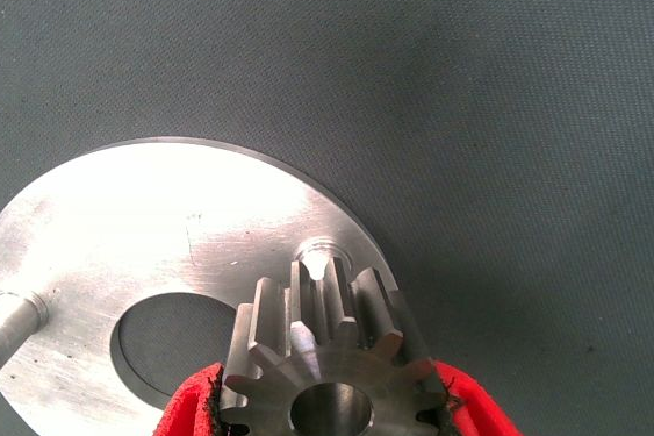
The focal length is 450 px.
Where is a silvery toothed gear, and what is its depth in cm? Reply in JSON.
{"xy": [328, 407], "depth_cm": 8.9}
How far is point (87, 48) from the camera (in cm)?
10.6
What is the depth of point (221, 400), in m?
0.083
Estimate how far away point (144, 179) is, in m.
0.114
